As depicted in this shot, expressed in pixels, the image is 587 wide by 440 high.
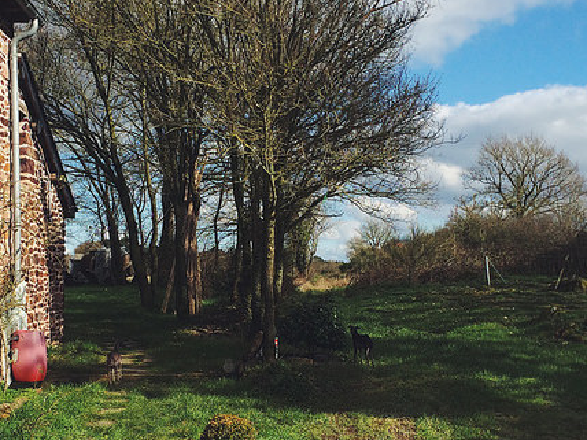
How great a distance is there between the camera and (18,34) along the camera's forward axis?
436 inches

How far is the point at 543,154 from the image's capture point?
120ft

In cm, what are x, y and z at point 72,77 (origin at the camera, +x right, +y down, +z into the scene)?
(-695, -445, 2105)

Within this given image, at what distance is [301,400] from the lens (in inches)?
397

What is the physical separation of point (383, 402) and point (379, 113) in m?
5.10

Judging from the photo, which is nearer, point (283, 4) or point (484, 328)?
point (283, 4)

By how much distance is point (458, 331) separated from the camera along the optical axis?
14.7 meters

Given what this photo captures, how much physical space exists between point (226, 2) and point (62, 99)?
10734mm

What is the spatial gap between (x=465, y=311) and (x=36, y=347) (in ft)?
35.1

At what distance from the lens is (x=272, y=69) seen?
11.2 meters

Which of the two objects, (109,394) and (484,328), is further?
(484,328)

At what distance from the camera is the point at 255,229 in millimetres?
13433

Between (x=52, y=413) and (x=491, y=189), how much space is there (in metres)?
32.2

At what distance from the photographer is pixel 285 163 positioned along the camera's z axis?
38.6 feet

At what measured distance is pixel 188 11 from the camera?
12.7m

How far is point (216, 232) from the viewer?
2261 centimetres

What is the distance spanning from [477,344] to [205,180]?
710 centimetres

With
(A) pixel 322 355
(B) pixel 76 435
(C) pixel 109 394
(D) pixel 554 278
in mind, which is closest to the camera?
(B) pixel 76 435

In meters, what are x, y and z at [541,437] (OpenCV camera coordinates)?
(3.09, 2.74, 8.52)

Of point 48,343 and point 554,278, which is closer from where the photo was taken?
point 48,343

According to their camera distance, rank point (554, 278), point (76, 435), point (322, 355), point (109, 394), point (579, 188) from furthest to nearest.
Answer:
1. point (579, 188)
2. point (554, 278)
3. point (322, 355)
4. point (109, 394)
5. point (76, 435)

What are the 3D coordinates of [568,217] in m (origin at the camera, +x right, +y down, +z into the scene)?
(11.23, -0.05, 28.80)

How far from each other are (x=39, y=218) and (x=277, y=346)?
5.23m
